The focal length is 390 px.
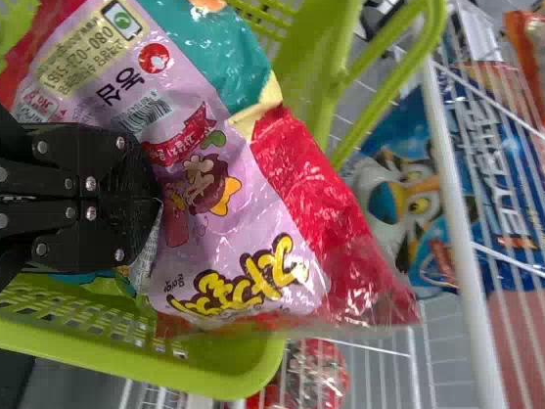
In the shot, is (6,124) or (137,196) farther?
(137,196)

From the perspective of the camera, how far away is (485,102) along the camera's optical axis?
1.368 ft

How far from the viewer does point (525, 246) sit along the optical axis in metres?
0.359

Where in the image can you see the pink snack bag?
[234, 194]

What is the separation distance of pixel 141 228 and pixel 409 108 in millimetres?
405

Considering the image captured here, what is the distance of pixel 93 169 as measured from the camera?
128 millimetres

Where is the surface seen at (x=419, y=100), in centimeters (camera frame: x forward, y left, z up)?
(46.0, -17.9, 12.7)

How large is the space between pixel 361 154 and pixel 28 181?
46.1 centimetres

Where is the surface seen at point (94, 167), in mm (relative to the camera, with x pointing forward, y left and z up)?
(128, 59, 12)

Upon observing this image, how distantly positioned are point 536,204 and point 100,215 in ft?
1.331

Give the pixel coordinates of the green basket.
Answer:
[191, 380]

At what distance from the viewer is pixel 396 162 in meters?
0.459

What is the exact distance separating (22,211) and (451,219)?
0.210 metres

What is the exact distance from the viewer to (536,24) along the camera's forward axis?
1.320 feet

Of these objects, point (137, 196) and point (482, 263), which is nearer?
point (137, 196)

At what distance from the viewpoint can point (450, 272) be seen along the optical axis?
15.01 inches

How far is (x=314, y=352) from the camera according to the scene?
1.706 feet

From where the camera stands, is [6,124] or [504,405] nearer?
[6,124]

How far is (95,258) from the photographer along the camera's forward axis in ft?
0.425
